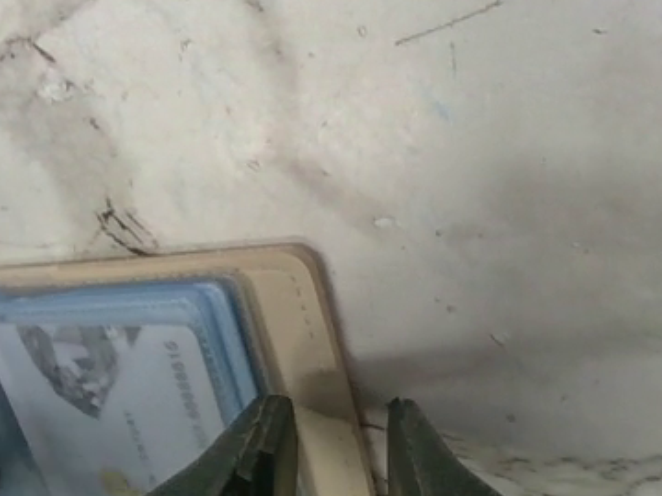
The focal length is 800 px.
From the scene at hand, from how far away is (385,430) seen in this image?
0.156 meters

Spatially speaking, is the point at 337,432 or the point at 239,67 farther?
the point at 337,432

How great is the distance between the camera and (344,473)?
0.161 m

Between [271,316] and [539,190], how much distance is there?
0.184 ft

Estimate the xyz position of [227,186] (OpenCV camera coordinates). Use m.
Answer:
(-0.019, -0.011, 0.147)

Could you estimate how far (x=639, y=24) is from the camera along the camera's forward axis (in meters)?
0.110

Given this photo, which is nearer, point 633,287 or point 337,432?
point 633,287

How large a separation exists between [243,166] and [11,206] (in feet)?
0.186

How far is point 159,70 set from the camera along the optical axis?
142 mm

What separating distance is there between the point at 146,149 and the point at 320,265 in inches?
1.52

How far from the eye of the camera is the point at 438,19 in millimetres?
120

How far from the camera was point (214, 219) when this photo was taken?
0.494 ft

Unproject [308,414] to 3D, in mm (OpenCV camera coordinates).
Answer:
(-4, 33, 158)

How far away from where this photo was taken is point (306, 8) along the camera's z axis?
0.128 m

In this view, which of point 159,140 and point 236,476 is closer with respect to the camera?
point 236,476

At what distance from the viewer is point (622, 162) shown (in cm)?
11.8

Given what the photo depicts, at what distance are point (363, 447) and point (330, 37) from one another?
0.079 meters

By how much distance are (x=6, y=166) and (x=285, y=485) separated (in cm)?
8.5

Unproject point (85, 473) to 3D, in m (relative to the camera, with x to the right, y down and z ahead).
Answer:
(-0.055, 0.051, 0.179)

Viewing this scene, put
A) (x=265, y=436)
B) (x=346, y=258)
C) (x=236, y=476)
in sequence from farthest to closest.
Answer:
(x=346, y=258) > (x=265, y=436) > (x=236, y=476)

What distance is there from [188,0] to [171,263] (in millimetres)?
50

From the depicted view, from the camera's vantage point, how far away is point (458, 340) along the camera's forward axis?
14.1 cm

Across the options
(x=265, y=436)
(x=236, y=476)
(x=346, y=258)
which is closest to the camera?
(x=236, y=476)
